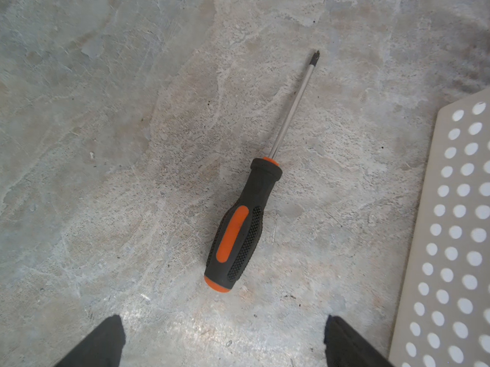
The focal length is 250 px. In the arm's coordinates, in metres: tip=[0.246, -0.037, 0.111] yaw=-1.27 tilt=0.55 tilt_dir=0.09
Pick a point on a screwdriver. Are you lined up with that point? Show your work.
Screwdriver: at (239, 232)
Going straight down, the gripper lands at: (215, 262)
Gap right in the image ≈ 0.016 m
Gap up in the image ≈ 0.020 m
Image right, in the arm's axes = (cos(yaw), sin(yaw)) = (cos(-1.27), sin(-1.27)) = (0.296, -0.955)
Image up, in the arm's axes = (-sin(yaw), cos(yaw)) = (0.955, 0.296)
Move = gap right × image right + gap up × image up = 0.016 × (0.296, -0.955) + 0.020 × (0.955, 0.296) = (0.024, -0.009) m
Goal = tip + move = (0.246, -0.037) + (0.024, -0.009) = (0.270, -0.046) m
Length of the move = √(0.024² + (-0.009)²) = 0.026 m
Lined up (within 0.02 m)? 0.026 ≥ 0.02, so no
